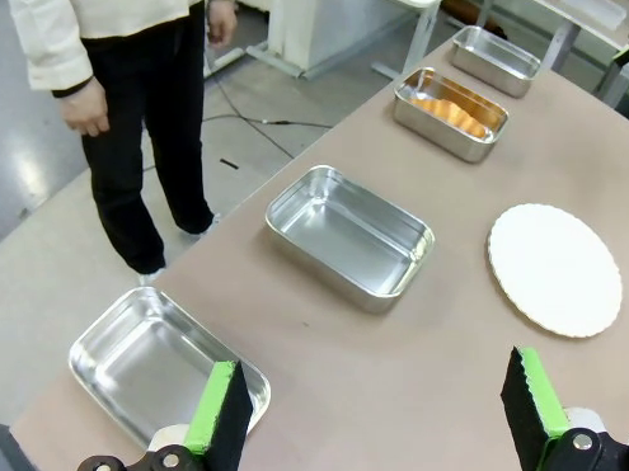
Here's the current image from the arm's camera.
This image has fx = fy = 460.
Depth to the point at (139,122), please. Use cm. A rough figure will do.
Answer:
99 centimeters
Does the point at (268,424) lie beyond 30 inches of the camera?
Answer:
No
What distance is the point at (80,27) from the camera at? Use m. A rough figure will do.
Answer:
0.68 meters
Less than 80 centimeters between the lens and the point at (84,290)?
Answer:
No
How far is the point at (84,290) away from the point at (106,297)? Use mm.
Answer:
92 millimeters
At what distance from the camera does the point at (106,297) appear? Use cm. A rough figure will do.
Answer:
146 centimeters
